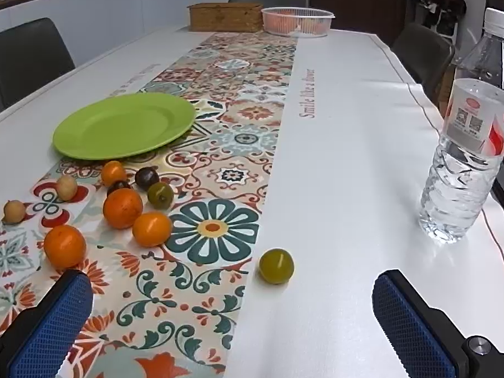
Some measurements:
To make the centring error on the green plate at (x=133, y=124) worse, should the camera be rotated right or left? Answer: right
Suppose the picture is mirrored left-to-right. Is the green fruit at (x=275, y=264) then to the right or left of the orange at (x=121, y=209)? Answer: left
